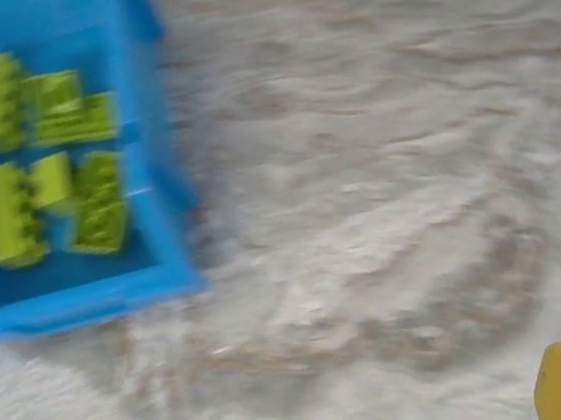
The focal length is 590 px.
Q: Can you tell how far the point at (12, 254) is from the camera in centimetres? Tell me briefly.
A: Estimated at 35.3 cm.
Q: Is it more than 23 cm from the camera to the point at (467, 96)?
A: yes
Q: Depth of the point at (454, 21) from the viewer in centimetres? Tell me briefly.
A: Depth: 39.1 cm.
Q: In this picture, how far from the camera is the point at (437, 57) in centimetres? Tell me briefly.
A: Approximately 38.6 cm.
